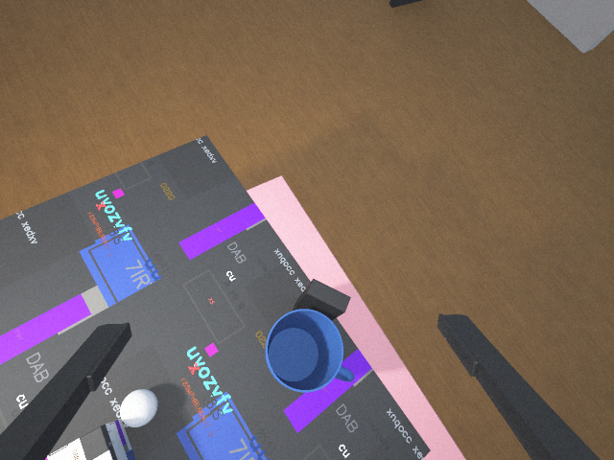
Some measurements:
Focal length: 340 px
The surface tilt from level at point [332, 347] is 85°.
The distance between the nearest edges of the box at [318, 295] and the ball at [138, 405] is 203 mm.
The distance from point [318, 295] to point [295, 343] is 129 mm.
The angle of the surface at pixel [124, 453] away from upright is 0°.
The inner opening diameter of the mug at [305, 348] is 89 mm.
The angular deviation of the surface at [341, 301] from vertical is 90°.
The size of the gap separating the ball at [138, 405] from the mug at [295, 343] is 138 mm.
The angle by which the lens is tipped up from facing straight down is 26°.
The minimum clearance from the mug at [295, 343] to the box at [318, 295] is 6 mm.
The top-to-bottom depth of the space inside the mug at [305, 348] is 93 mm.
